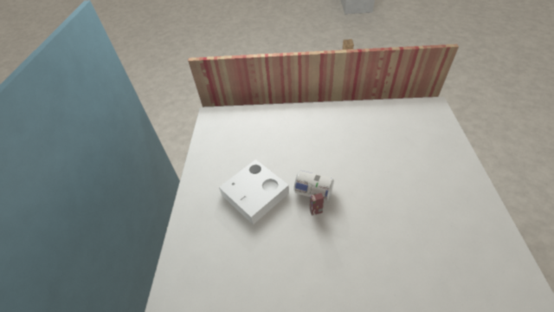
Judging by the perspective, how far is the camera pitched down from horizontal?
49°
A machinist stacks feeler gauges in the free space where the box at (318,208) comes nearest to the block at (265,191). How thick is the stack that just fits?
89 mm
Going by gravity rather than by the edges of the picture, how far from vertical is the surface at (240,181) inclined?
90°
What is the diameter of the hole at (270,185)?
51 mm
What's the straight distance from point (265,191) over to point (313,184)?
150 mm
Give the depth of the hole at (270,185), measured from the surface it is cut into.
15 mm
